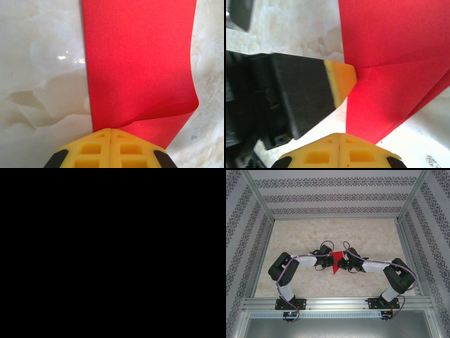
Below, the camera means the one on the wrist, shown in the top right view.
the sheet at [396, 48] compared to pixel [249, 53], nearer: The sheet at [396, 48].
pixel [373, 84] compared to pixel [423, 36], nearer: Pixel [423, 36].
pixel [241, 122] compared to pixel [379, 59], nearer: Pixel [241, 122].
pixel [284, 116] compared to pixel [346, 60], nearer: Pixel [284, 116].
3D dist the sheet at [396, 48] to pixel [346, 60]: 5 centimeters.
